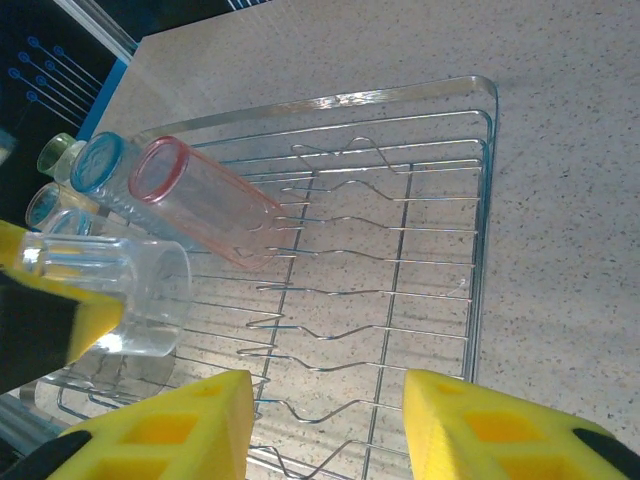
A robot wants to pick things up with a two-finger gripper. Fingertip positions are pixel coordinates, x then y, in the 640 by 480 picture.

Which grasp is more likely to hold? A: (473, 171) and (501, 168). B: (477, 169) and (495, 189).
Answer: A

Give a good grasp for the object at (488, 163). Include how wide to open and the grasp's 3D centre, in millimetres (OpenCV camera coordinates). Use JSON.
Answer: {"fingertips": [[464, 199], [504, 198]], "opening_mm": 34, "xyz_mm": [148, -41, 354]}

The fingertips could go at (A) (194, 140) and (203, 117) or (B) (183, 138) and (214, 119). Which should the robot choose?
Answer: A

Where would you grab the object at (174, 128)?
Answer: [[191, 145], [205, 112]]

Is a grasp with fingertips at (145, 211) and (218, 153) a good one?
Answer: Yes

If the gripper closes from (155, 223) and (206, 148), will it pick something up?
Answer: Yes

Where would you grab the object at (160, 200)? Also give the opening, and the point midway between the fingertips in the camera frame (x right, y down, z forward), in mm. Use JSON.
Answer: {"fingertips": [[151, 226], [212, 146]], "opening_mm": 86, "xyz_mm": [-120, -50, 338]}

